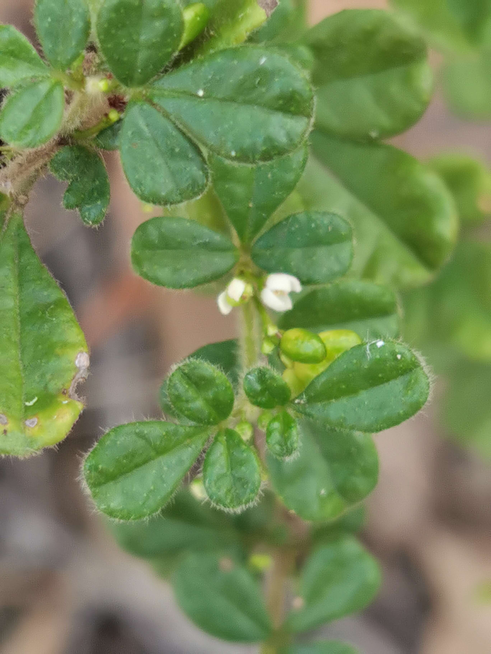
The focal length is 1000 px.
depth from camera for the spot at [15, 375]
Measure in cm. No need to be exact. 9 cm
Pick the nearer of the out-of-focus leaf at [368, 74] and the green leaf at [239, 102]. the green leaf
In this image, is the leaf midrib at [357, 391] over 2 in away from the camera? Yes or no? yes
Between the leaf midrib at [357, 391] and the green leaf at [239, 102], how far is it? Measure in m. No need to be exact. 0.03 m
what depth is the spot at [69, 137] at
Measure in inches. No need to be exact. 3 in
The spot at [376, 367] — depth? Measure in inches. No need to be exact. 3 in
